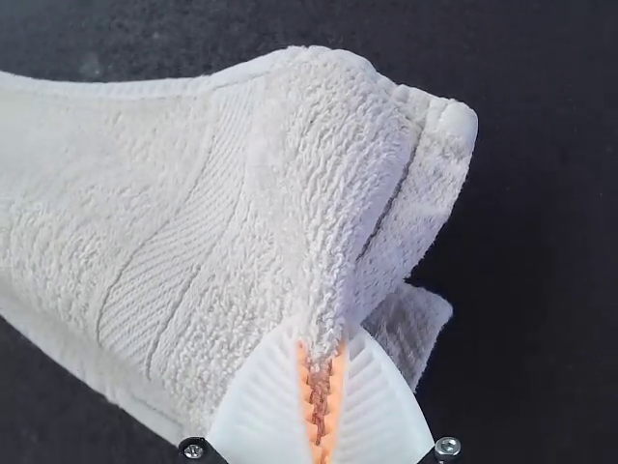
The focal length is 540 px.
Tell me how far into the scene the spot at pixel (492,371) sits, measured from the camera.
0.157 m

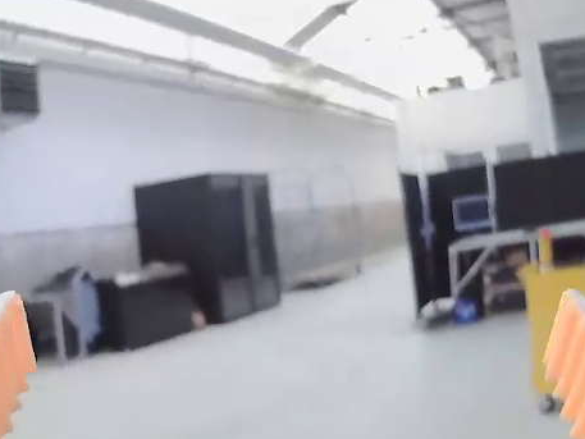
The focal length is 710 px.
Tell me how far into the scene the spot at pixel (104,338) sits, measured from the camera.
6.976 m

